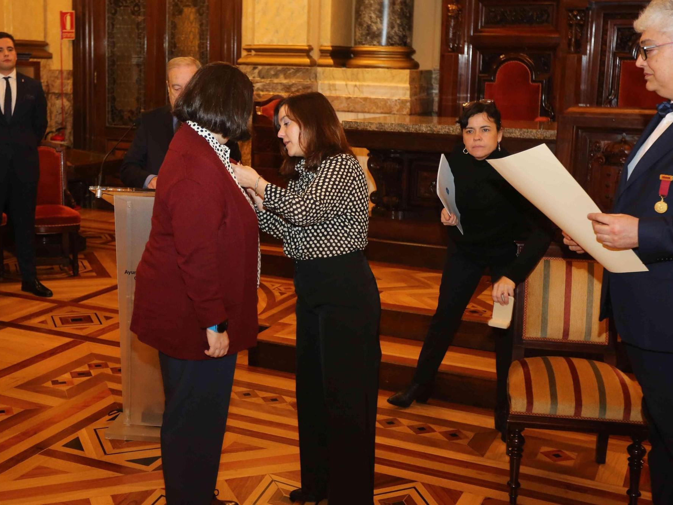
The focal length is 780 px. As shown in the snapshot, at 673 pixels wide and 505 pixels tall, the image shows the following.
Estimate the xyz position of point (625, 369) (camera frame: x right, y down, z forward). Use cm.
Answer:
(151, 61, 411)

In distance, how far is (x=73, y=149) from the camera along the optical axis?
895cm

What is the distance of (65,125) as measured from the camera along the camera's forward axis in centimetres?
1017

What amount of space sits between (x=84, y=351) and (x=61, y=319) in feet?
2.39

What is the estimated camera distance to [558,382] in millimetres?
3033

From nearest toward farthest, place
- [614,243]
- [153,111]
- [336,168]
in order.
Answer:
[614,243] < [336,168] < [153,111]

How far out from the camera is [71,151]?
28.6 feet

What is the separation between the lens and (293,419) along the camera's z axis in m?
3.80

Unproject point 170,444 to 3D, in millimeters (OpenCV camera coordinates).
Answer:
(-526, 610, 2474)

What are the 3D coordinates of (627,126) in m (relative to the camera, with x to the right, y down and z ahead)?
(1.48, -0.64, 3.98)

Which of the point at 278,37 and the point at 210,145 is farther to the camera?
the point at 278,37

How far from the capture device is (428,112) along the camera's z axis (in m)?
8.30

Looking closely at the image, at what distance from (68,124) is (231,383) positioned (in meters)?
8.55

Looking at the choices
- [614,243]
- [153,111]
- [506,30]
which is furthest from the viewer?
[506,30]

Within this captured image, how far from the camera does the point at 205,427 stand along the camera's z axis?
8.15 ft

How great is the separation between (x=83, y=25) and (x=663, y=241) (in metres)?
9.32

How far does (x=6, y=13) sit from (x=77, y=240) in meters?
4.39

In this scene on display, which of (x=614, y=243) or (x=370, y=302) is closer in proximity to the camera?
(x=614, y=243)

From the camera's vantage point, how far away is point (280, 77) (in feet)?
25.6

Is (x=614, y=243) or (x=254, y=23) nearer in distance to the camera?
(x=614, y=243)

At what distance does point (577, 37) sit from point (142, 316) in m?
5.51

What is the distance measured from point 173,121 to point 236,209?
148cm

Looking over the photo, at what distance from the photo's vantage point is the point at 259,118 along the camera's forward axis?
7.46m
